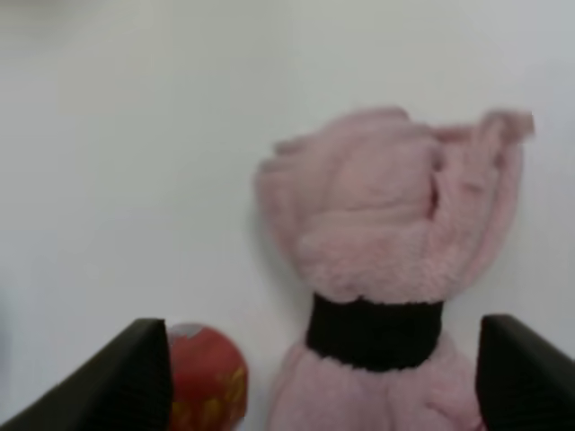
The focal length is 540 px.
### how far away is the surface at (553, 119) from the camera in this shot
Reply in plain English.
The surface at (553, 119) sits 218 mm from the camera.

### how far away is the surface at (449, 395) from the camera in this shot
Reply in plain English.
The surface at (449, 395) sits 203 mm from the camera.

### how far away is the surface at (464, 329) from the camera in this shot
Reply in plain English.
The surface at (464, 329) sits 229 mm from the camera.

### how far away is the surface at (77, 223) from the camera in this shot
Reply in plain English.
The surface at (77, 223) sits 279 mm from the camera.

